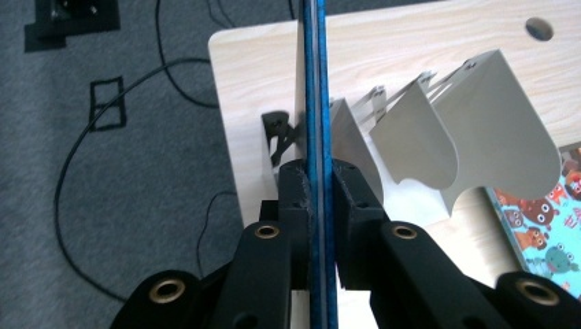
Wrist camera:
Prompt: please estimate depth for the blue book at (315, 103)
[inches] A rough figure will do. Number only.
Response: 4

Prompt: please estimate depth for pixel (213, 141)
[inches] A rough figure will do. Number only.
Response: 41

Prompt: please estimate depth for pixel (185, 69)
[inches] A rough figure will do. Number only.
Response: 44

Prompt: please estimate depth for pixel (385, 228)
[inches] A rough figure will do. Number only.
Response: 3

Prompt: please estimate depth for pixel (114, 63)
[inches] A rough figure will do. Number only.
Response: 44

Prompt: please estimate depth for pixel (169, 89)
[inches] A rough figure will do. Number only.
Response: 43

